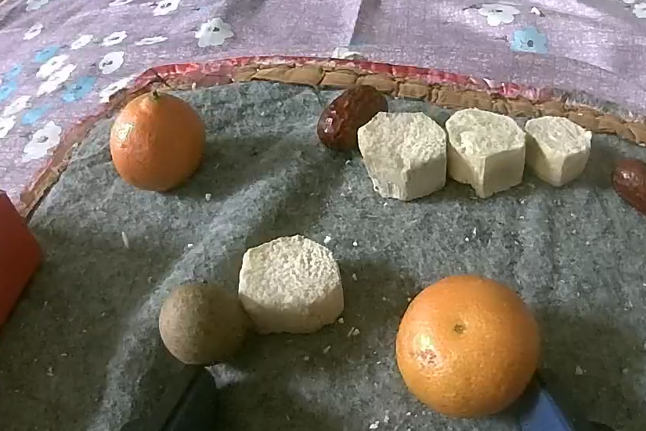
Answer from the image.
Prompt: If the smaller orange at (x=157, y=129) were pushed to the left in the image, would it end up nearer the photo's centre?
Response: no

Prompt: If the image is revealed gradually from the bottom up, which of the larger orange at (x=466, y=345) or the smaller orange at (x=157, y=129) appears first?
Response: the larger orange

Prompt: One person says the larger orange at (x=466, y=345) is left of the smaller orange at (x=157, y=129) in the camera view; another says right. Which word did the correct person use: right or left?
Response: right

